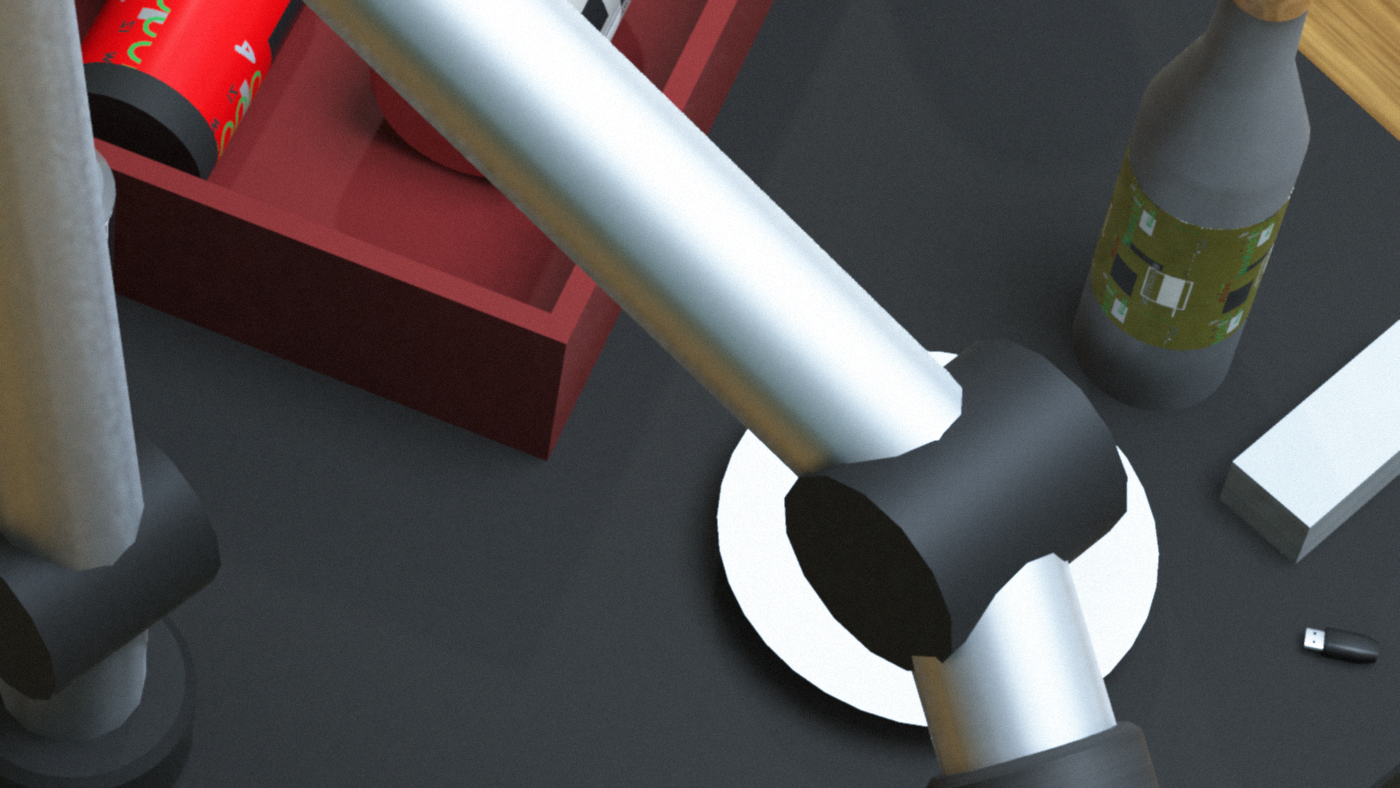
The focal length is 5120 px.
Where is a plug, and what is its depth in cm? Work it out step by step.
Position in the image: (1342, 645)
Opposite edges: (1304, 637), (1377, 652)
Span in pixels = sqrt((1377 - 1304)**2 + (652 - 637)**2) = 75 px
True span ~ 2.6 cm
Depth = focal length * true span / span in pixels = 5120 * 2.6 / 75 = 177.5 cm
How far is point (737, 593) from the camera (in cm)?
179.5
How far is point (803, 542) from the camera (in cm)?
140.5
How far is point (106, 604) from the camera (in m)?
1.637
